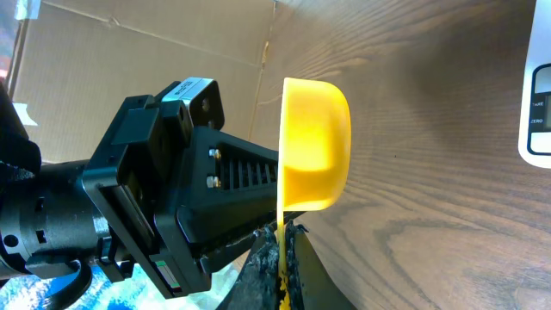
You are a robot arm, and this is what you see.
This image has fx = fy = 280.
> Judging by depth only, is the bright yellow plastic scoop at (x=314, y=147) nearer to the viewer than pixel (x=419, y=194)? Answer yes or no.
yes
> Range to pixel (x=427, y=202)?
0.250 m
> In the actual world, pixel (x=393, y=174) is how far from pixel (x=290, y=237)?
0.238 m
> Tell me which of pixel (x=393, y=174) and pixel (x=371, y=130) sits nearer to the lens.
pixel (x=393, y=174)
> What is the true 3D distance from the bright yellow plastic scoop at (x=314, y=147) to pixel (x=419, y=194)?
0.206 m
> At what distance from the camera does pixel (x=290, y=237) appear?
0.088 m
